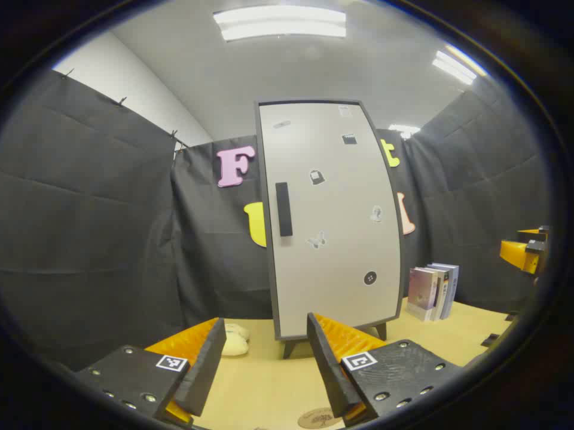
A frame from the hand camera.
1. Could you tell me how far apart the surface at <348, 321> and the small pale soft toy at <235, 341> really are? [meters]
0.377 meters.
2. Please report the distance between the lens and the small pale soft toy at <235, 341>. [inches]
19.4 inches.
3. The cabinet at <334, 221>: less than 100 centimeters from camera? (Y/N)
Y.
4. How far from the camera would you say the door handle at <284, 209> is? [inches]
19.4 inches.
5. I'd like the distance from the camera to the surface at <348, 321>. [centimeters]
46.4 centimeters.
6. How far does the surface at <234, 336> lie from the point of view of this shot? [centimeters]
51.5 centimeters.
